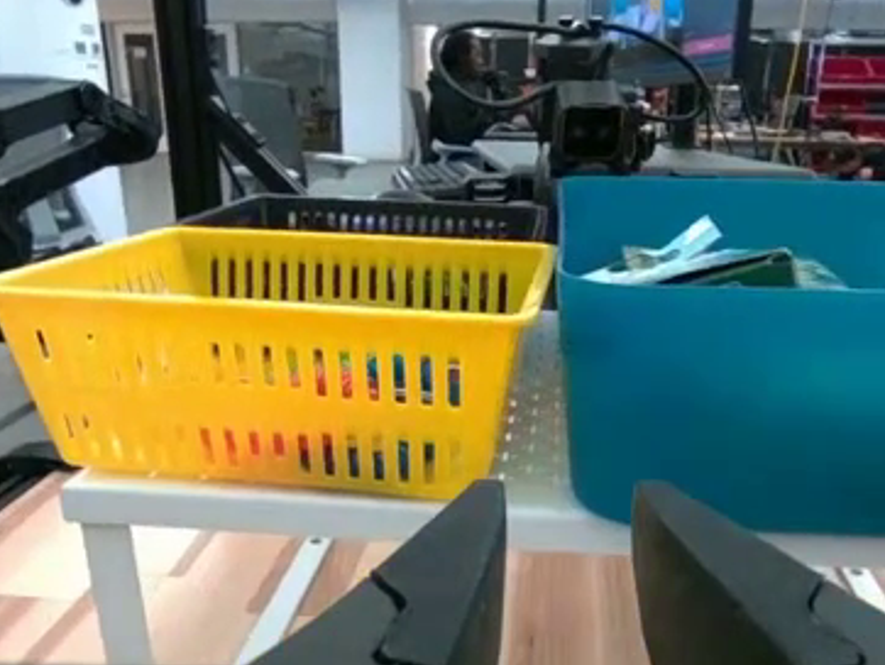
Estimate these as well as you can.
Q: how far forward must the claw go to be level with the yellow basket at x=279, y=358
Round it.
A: Roughly 0.10 meters
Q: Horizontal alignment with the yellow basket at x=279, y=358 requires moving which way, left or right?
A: Left
